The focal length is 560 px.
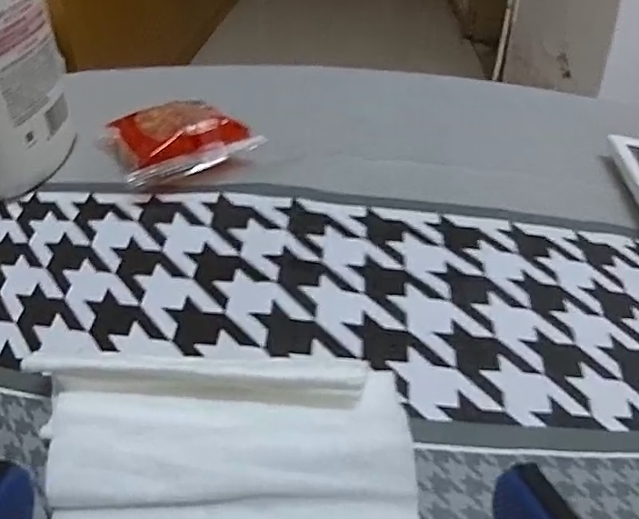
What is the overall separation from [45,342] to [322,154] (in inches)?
6.92

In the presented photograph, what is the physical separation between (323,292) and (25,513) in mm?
153

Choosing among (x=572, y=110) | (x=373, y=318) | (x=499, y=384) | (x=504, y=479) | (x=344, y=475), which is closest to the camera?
(x=504, y=479)

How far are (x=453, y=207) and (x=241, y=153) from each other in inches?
4.68

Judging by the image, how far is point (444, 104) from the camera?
35.6cm

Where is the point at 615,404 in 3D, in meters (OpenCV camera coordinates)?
(0.116, 0.053, 0.189)

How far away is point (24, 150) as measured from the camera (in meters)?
0.266

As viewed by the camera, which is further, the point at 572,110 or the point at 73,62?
the point at 73,62

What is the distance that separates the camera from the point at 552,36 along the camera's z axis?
1.400 m

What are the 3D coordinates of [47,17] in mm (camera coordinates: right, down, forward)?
(-147, -139, 264)

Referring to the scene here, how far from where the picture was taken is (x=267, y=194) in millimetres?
276

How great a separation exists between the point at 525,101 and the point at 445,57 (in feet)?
7.174

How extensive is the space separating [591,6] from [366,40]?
149.1cm

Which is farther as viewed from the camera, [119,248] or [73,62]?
[73,62]

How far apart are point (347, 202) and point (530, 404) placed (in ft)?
0.436

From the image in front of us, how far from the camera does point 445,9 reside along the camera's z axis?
293.8 cm

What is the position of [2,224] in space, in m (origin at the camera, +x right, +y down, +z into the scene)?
(-0.167, -0.022, 0.261)

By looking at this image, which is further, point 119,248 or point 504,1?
point 504,1

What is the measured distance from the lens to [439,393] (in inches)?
7.59

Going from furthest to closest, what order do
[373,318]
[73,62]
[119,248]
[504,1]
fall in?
[504,1] > [73,62] > [119,248] > [373,318]

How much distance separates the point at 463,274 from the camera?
239 mm

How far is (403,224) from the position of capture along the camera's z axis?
263 millimetres

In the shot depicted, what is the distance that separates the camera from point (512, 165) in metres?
0.305
